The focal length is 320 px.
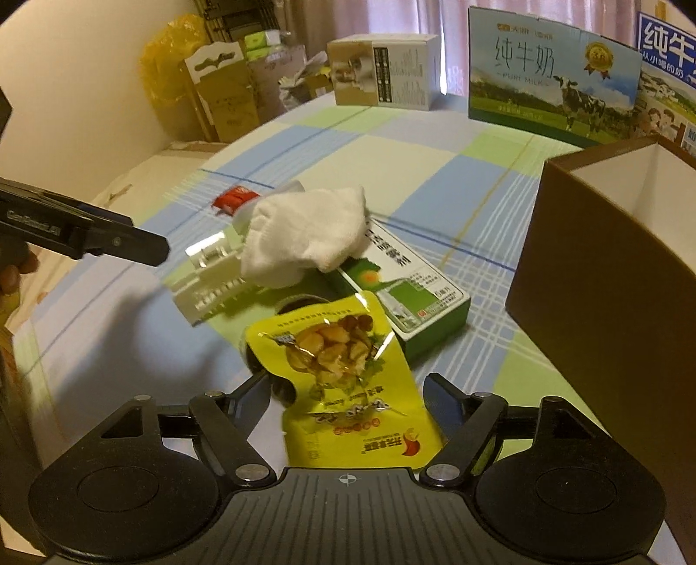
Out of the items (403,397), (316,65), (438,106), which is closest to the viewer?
(403,397)

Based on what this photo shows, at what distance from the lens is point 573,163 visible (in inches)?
5.48

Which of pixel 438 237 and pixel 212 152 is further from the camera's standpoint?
pixel 212 152

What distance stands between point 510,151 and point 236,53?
1.470 m

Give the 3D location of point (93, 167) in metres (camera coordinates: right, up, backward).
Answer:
(-1.240, 0.657, -1.135)

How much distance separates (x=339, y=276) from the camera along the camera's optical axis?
220 mm

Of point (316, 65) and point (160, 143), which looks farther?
point (160, 143)

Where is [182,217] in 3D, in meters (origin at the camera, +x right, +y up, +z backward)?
(-0.203, 0.104, -0.359)

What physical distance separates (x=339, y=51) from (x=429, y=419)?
583 mm

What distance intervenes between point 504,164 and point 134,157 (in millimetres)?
1701

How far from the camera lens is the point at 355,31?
1.209 m

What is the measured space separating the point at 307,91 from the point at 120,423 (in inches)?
49.62

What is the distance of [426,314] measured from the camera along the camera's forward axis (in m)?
0.189

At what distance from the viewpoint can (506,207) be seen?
0.296 m

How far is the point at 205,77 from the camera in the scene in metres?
0.988

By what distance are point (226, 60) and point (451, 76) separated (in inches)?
41.08

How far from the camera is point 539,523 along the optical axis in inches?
1.50

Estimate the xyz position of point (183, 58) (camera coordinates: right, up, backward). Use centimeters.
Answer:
(-72.9, 108.1, -101.3)

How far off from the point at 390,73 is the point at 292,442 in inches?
21.97

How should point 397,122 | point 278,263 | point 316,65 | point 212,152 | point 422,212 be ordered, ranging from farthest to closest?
point 212,152
point 316,65
point 397,122
point 422,212
point 278,263

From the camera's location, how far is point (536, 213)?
0.501ft

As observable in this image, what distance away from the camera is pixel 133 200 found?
1.076m
